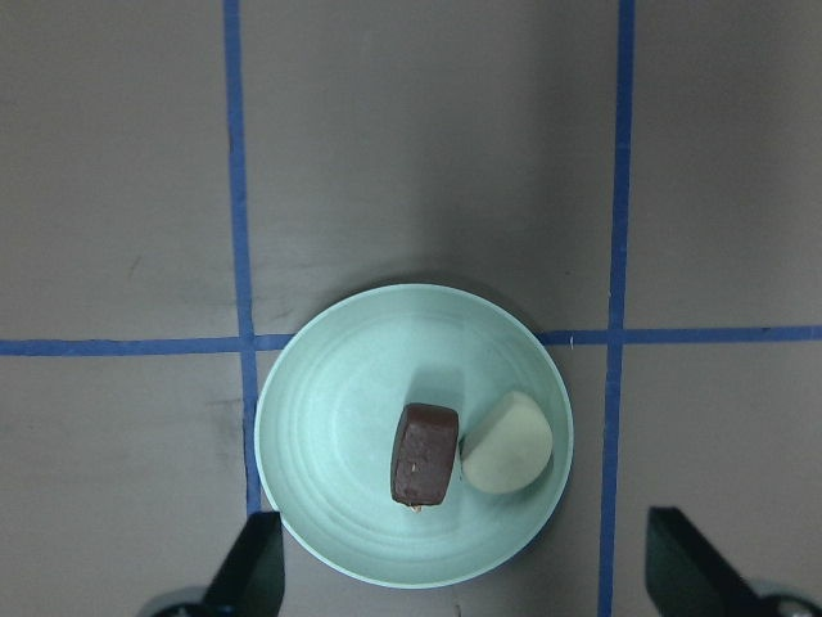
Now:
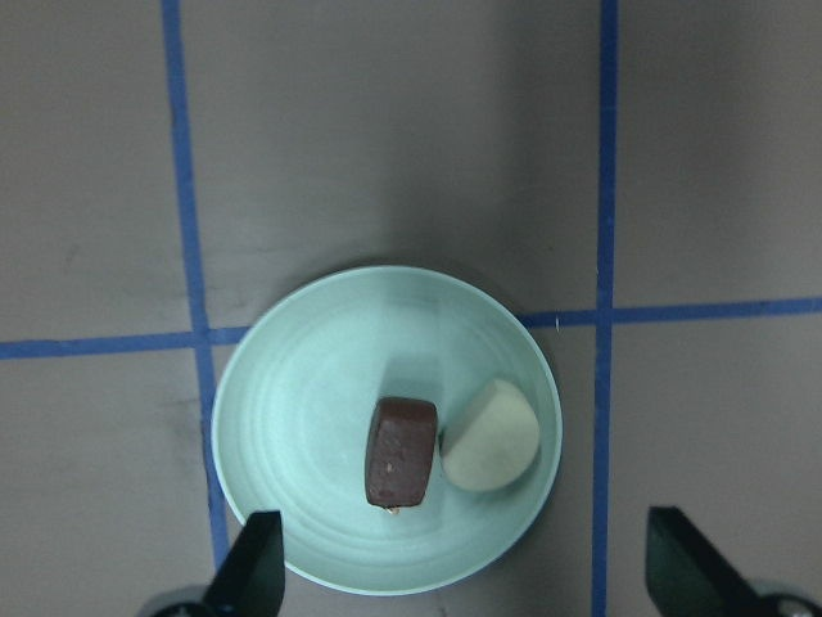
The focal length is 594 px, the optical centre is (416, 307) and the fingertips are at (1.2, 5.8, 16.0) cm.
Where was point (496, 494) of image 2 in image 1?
[511, 497]
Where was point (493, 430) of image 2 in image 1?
[510, 438]
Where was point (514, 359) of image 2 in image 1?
[531, 373]
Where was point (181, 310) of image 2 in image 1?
[230, 317]
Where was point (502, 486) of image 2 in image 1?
[517, 490]
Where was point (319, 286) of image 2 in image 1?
[354, 299]
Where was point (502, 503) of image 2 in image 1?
[517, 506]
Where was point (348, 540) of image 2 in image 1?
[372, 535]
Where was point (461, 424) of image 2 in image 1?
[480, 431]
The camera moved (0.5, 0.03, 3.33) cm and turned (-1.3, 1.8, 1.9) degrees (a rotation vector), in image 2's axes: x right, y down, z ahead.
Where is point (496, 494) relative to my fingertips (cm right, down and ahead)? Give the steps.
Same point in image 1: (511, 497)
Lens distortion: small
With the camera's turn undone = (511, 497) rotated by (1.3, -1.8, -1.9) degrees = (497, 479)
Disparity in y = 479 − 494 = -15 px
Pixels from centre = 479 − 307 = 172 px
Depth = (focal length × move down − pixels from centre × move ahead) ÷ disparity = (594 × 0.03 − 172 × 3.33) ÷ (-15) = (17.82 − 572.76) ÷ (-15) = -554.94 ÷ (-15) = 37.0 cm
Right of the camera = (x − centre x) × depth ÷ focal length = (496 − 416) × 37.0 ÷ 594 = 5.0 cm
Down from the camera = (y − centre y) × depth ÷ focal length = (494 − 307) × 37.0 ÷ 594 = 11.6 cm
Offset = (right, down, depth) − fingertips = (5.0, 11.6, 37.0) − (1.2, 5.8, 16.0) = (3.8, 5.8, 21.0) cm
Would closing now pinch that exact spot? no
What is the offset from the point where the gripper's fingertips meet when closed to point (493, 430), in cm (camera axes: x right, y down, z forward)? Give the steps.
Same point in image 1: (510, 438)
Lens distortion: small, but the shift is too small to rely on once the turn is undone
Depth ≈ 32.7 cm
Right of the camera = (x − centre x) × depth ÷ focal length = (493 − 416) × 32.7 ÷ 594 = 4.2 cm
Down from the camera = (y − centre y) × depth ÷ focal length = (430 − 307) × 32.7 ÷ 594 = 6.8 cm
Offset = (right, down, depth) − fingertips = (4.2, 6.8, 32.7) − (1.2, 5.8, 16.0) = (3.0, 1.0, 16.7) cm
Would closing now pinch that exact spot? no
